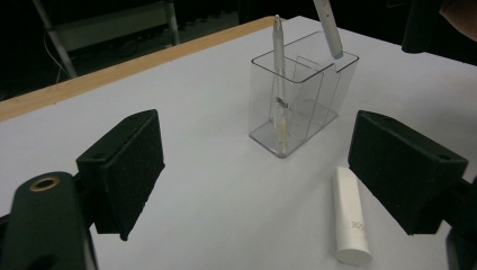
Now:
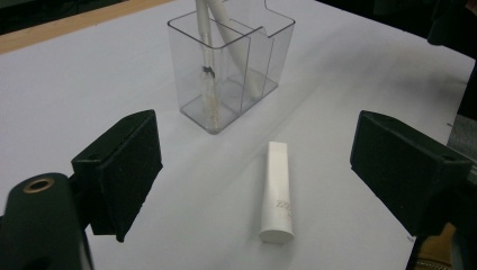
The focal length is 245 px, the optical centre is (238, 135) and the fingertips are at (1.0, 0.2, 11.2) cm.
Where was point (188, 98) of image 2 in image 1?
[256, 125]
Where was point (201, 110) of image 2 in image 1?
[271, 136]
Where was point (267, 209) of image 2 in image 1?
[342, 230]
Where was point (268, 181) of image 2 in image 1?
[340, 203]
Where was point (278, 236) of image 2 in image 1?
[356, 257]
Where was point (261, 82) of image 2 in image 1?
[325, 112]
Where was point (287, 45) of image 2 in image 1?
[350, 79]
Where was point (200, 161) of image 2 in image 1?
[270, 182]
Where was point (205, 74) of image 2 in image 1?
[278, 104]
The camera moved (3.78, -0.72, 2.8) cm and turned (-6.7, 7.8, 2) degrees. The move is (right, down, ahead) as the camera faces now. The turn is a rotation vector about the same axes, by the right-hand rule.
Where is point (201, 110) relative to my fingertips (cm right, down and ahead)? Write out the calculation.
In image 1: (271, 136)
Lens distortion: small
Without the rotation = (271, 136) rotated by (6.7, -7.8, -2) degrees = (237, 107)
Parallax in x = 237 - 201 = 36 px
Pixels from centre = 237 - 238 = -1 px
Depth = (focal length * move right - pixels from centre * move ahead) / parallax = (245 * 3.78 - (-1) * 2.8) / 36 = (926.1 - (-2.8)) / 36 = 928.9 / 36 = 25.8 cm
Right of the camera = (x - centre x) * depth / focal length = (201 - 238) * 25.8 / 245 = -3.9 cm
Down from the camera = (y - centre y) * depth / focal length = (110 - 135) * 25.8 / 245 = -2.6 cm
Offset = (right, down, depth) - fingertips = (-3.9, -2.6, 25.8) - (1.0, 0.2, 11.2) = (-4.9, -2.8, 14.6) cm
Between the fingers? no
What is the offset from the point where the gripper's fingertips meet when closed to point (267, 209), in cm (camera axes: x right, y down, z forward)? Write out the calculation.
In image 1: (342, 230)
Lens distortion: small
Without the rotation = (342, 230) rotated by (6.7, -7.8, -2) degrees = (304, 192)
Parallax in x = 304 - 267 = 37 px
Pixels from centre = 304 - 238 = 66 px
Depth = (focal length * move right - pixels from centre * move ahead) / parallax = (245 * 3.78 - 66 * 2.8) / 37 = (926.1 - 184.8) / 37 = 741.3 / 37 = 20.0 cm
Right of the camera = (x - centre x) * depth / focal length = (267 - 238) * 20.0 / 245 = 2.4 cm
Down from the camera = (y - centre y) * depth / focal length = (209 - 135) * 20.0 / 245 = 6.0 cm
Offset = (right, down, depth) - fingertips = (2.4, 6.0, 20.0) - (1.0, 0.2, 11.2) = (1.4, 5.8, 8.8) cm
Between the fingers? no
